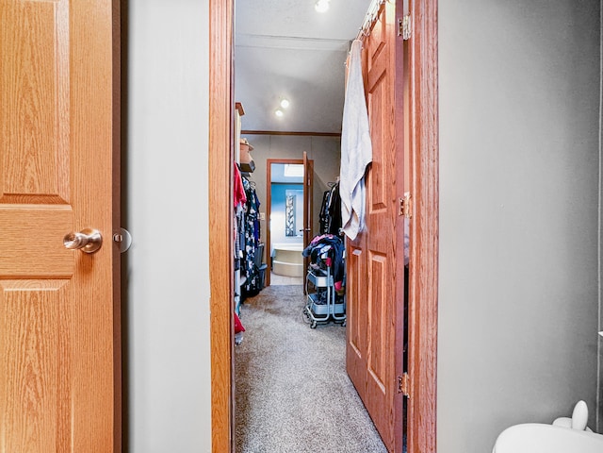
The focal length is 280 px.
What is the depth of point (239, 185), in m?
2.33
